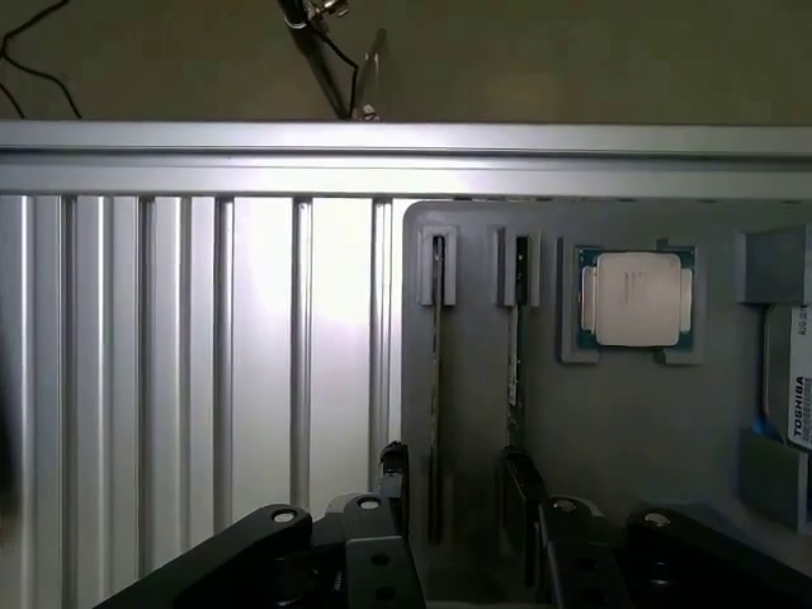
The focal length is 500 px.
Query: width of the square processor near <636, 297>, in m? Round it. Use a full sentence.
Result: Side to side, the width of the square processor near <636, 297> is about 0.05 m.
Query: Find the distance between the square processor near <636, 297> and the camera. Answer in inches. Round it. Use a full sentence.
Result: Seen from the camera, the square processor near <636, 297> lies at a depth of 9 in.
